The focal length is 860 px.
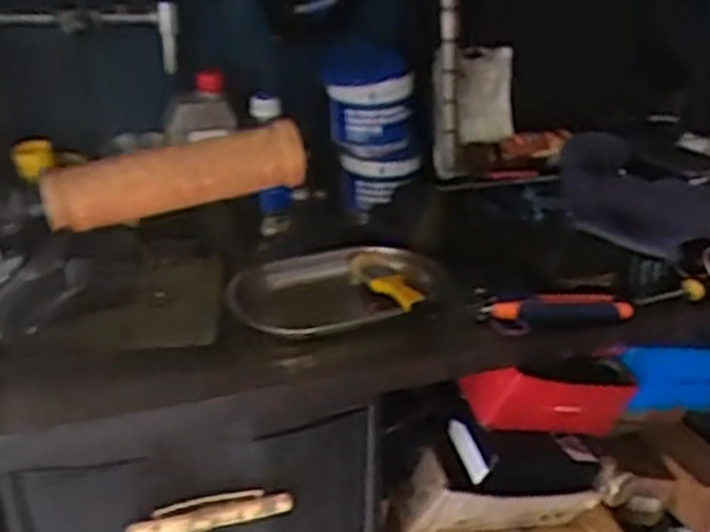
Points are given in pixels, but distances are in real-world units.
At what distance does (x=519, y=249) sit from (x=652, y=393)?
32.7cm

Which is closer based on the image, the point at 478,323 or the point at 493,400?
the point at 478,323

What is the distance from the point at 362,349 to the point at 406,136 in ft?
1.045

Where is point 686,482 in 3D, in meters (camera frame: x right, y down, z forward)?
(0.446, 0.291, 1.147)

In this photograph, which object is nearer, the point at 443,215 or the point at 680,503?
the point at 443,215

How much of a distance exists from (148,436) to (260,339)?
13.7 centimetres

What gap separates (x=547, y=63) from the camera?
1.049 m

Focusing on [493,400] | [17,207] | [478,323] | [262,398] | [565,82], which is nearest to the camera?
[17,207]

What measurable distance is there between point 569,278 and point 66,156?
1.764ft

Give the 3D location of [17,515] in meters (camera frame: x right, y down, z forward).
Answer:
(-0.276, 0.205, 0.715)

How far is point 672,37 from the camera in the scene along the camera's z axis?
108.5 cm

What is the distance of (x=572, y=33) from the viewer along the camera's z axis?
105.0 centimetres

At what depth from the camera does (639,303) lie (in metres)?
0.843

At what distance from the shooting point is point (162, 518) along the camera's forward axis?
2.429 feet

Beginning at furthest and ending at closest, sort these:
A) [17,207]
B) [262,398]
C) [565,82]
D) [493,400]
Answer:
[565,82], [493,400], [262,398], [17,207]

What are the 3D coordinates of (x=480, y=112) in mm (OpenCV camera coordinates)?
(153, -188, 1053)

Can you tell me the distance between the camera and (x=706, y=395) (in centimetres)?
112.6

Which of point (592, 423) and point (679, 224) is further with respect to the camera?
point (592, 423)

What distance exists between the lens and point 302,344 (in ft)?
2.600

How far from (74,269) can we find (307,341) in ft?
1.257

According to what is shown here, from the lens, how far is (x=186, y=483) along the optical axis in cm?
74.6

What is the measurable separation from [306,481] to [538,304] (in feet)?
0.887

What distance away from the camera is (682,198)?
0.923 m
